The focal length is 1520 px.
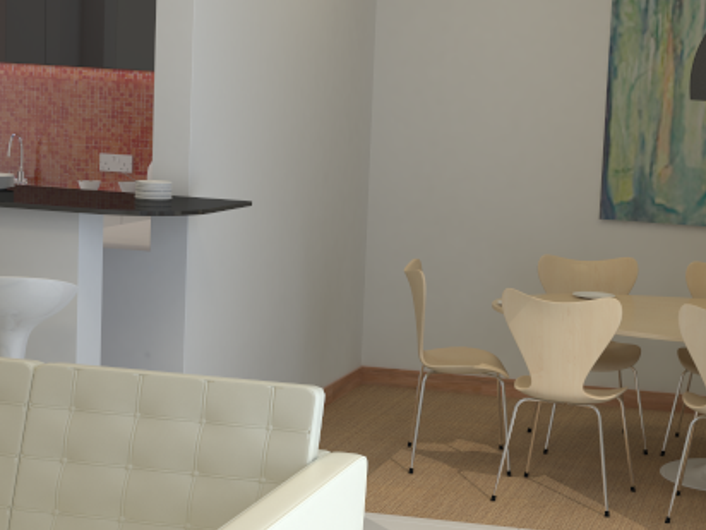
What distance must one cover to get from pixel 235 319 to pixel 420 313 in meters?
0.81

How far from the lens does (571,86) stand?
8.16m

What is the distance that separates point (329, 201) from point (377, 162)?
71 centimetres

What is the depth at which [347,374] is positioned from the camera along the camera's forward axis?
842 centimetres

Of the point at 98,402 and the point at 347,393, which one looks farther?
the point at 347,393

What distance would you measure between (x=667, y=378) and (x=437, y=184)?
166 cm

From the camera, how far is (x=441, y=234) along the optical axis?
8.47 metres

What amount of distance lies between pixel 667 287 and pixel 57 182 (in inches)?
142

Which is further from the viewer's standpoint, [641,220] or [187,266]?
[641,220]

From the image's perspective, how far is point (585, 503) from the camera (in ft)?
20.7

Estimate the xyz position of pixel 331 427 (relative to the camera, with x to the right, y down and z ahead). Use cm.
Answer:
(-10, 80, 759)

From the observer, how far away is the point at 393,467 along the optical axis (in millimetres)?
6848

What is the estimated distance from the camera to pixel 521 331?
6.21m

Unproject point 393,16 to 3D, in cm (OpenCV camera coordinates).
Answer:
(23, -137, 842)

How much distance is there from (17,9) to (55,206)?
3.45 meters

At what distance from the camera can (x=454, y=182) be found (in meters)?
8.41

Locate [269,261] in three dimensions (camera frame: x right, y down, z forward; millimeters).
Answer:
(-376, -16, 7142)

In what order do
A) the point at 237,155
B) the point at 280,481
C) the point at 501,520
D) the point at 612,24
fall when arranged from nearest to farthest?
the point at 280,481 < the point at 501,520 < the point at 237,155 < the point at 612,24

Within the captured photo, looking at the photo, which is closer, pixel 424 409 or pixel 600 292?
pixel 600 292

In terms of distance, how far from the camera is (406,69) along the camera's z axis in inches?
332

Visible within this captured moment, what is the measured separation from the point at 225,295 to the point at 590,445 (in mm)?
1989

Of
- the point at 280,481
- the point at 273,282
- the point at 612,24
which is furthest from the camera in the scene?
the point at 612,24

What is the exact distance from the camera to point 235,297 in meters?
6.76
